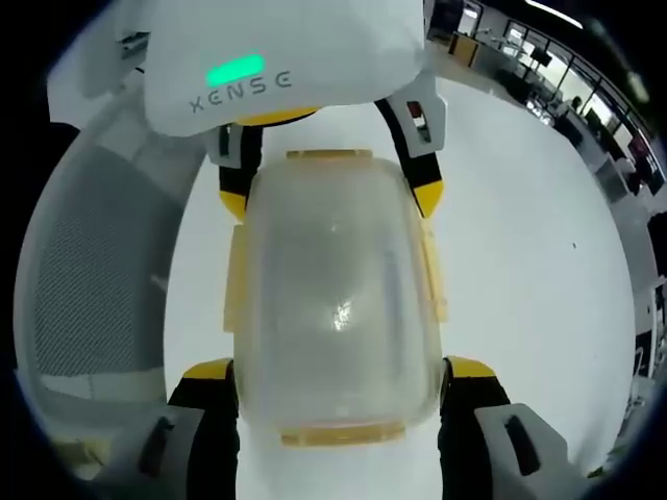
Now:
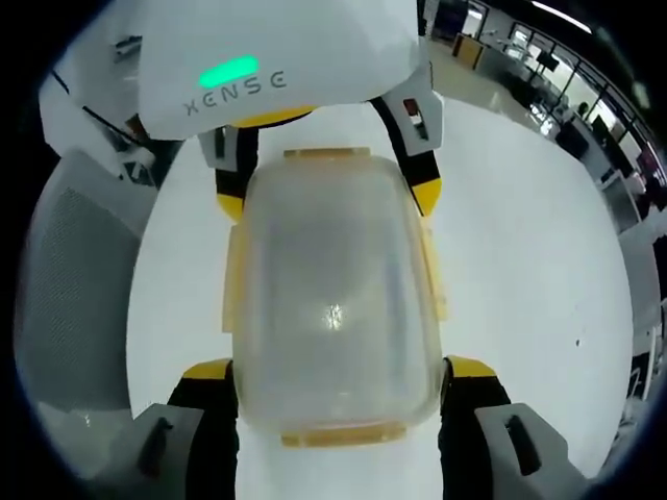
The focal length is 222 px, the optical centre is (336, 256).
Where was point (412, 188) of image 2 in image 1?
on the gripper
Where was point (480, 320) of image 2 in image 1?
[489, 196]
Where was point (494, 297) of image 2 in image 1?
[495, 186]
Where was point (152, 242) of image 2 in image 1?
hidden
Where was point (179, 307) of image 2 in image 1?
hidden
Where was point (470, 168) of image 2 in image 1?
[465, 118]
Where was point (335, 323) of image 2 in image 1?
moved
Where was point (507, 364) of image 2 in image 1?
[518, 232]
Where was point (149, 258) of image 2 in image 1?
hidden
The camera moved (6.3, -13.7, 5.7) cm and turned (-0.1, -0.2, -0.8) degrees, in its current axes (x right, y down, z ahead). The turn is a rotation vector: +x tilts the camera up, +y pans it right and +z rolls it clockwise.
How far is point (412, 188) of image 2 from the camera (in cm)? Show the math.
Match in image 1: it moves with the camera, so can't triangulate
Depth by eye ≈ 12.8 cm
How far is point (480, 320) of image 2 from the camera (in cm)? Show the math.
Match in image 1: (489, 196)
Lens distortion: too large to triangulate
Depth by eye ≈ 17.2 cm
